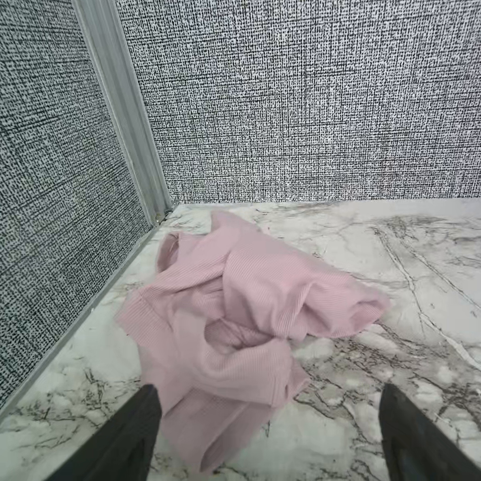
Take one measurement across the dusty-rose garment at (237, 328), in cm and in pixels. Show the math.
Actual size ~ 19.0 cm
Endpoints: (160, 247), (297, 392)
Size in the image = sqrt((297 - 160)**2 + (392 - 247)**2) = 199 px
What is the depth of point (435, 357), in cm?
22.7
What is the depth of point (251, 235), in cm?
25.7
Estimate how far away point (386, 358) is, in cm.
23.0
